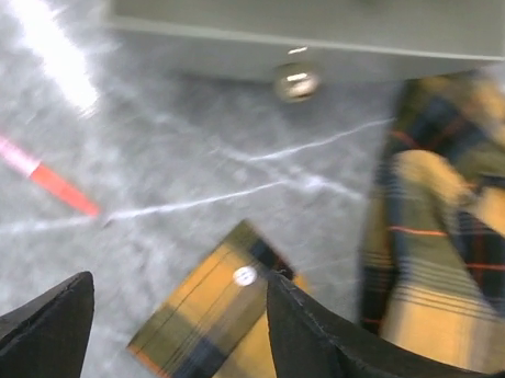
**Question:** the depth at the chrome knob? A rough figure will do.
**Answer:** 233 mm

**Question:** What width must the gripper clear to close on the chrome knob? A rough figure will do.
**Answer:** 24 mm

